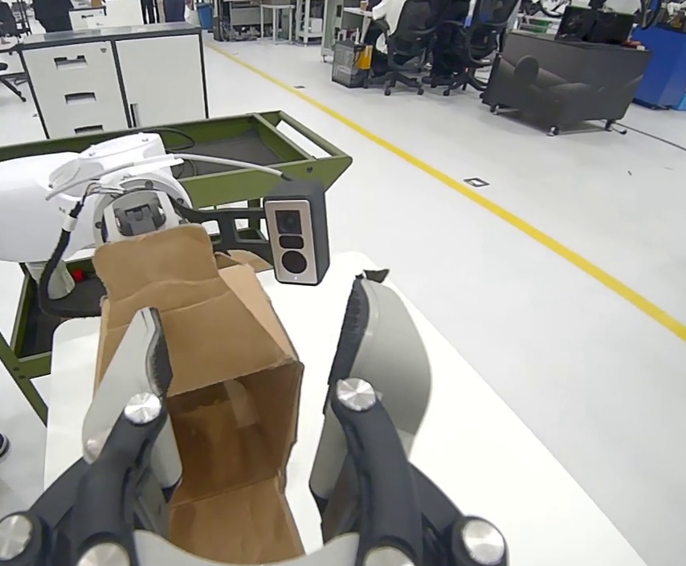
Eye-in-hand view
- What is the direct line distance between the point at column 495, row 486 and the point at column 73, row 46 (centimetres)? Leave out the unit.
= 186.0
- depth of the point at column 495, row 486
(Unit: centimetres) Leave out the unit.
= 46.2
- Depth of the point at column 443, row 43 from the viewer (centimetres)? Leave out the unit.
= 406.9
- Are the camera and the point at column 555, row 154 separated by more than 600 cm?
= no
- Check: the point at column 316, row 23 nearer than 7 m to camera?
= yes
